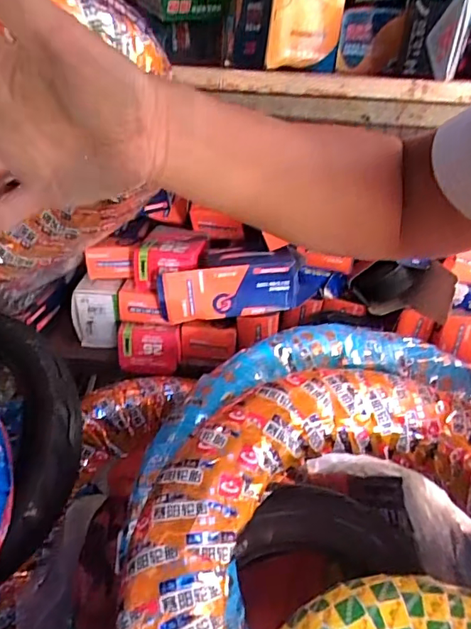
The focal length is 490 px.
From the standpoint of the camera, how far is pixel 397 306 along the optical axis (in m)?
0.679

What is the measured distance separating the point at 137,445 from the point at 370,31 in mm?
553

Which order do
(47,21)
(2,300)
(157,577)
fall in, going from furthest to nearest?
(2,300) > (157,577) > (47,21)

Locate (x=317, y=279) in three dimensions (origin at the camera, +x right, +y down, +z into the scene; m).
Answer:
(0.113, -0.048, 0.682)

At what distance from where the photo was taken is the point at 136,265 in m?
0.652

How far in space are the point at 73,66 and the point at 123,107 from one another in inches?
1.19

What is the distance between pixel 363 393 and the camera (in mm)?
502

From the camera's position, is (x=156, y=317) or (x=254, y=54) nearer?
(x=254, y=54)

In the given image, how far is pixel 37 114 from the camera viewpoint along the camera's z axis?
0.249 metres

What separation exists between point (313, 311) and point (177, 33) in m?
0.402

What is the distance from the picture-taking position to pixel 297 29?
1.613 ft

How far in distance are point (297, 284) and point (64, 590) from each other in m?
0.478

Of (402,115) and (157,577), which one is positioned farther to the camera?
(402,115)

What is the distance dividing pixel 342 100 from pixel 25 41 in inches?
13.86

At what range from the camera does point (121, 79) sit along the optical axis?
23.8 cm

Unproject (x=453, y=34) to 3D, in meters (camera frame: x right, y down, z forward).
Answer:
(0.200, -0.256, 0.455)

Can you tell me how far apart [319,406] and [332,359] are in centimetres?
10.0

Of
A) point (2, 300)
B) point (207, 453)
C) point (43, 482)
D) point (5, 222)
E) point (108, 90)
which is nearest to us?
point (108, 90)

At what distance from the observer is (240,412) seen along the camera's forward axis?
472 mm

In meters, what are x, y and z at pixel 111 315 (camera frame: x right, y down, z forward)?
(-0.176, 0.001, 0.688)

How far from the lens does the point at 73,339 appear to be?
71.0 centimetres

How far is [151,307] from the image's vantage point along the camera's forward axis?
663 millimetres
